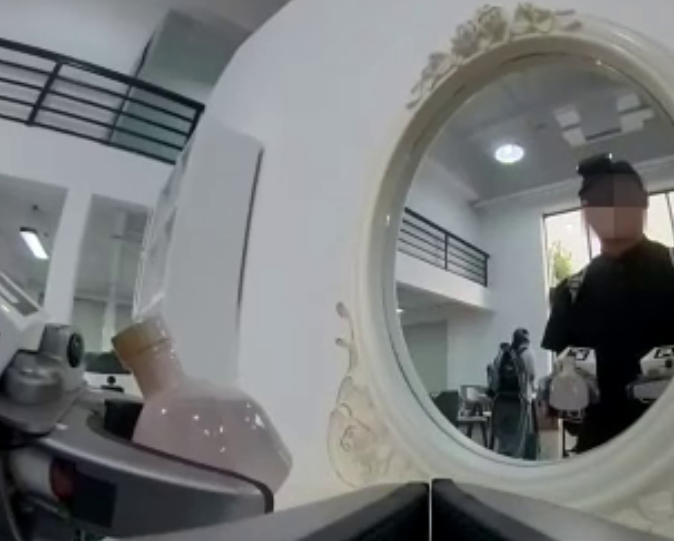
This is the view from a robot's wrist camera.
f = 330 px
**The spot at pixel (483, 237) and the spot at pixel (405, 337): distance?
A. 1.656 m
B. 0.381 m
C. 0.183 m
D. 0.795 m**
C

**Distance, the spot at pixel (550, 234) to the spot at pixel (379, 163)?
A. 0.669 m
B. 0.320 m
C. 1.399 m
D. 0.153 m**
B

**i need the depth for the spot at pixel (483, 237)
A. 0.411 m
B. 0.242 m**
A

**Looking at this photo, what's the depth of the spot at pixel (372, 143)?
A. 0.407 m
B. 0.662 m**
B

